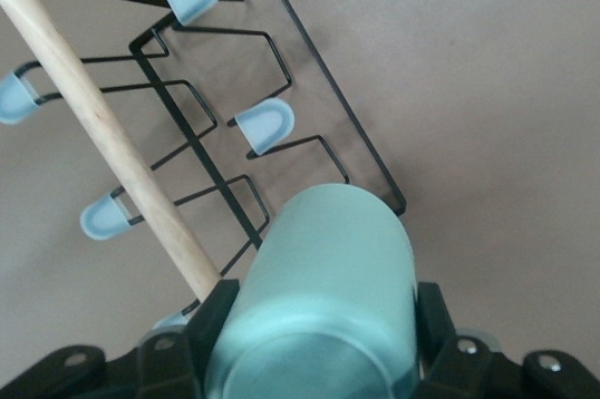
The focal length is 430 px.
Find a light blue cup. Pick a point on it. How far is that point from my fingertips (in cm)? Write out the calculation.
Where the fingertips would meet: at (331, 301), depth ≈ 16.4 cm
Light blue cup: at (318, 337), depth ≈ 11.0 cm
Ahead = object depth − fingertip depth = 11.0 − 16.4 = -5.4 cm
Right of the fingertips ≈ 0.0 cm
Down from the fingertips ≈ -1.0 cm
Straight-line distance = √(ahead² + right² + down²) = √((-5.4)² + 0.0² + (-1.0)²) = 5.5 cm
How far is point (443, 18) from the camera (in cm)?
31.8
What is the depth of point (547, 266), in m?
0.35
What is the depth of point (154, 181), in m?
0.18
